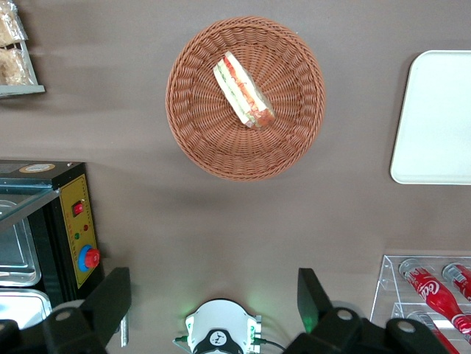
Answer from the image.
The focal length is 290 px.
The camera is 23.5 in above the tabletop.
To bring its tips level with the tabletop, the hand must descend 18.1 in.
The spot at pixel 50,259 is 5.2 in above the tabletop.
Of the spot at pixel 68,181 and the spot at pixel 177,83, the spot at pixel 68,181 is higher.
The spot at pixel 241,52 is 0.6 in above the tabletop.
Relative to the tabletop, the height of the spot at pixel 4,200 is 6.1 in.
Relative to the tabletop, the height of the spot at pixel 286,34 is 2.3 in.
